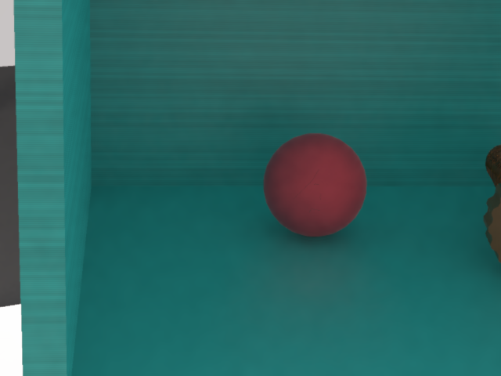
Input: What distance is the ball at [315, 185] from the camera at? Use a full sentence.
Output: The camera's distance to the ball at [315, 185] comes out to 48.2 centimeters.
Input: What's the camera's distance to the surface at [343, 72]? Use a full sentence.
Output: The distance from the camera to the surface at [343, 72] is 56.0 centimeters.
Input: In terms of distance from the camera, does the surface at [159, 144] exceed the surface at [205, 295]?
Output: yes
Input: What depth does the camera see the surface at [339, 274] at? Use a full sentence.
Output: In this image, the depth of the surface at [339, 274] is roughly 46.3 centimeters.
Input: How much is the distance from the surface at [205, 295] to the ball at [315, 185]? Use a full sentence.
Output: Taking depth into account, the surface at [205, 295] and the ball at [315, 185] are 6.9 centimeters apart.
Input: Find the distance between the surface at [474, 1] and the camera. Use a full sentence.
Output: The range from the camera to the surface at [474, 1] is 55.6 centimeters.
Input: What distance separates the surface at [287, 304] from the camera? Use a full sentence.
Output: From where the picture was taken, the surface at [287, 304] is about 43.3 centimeters away.
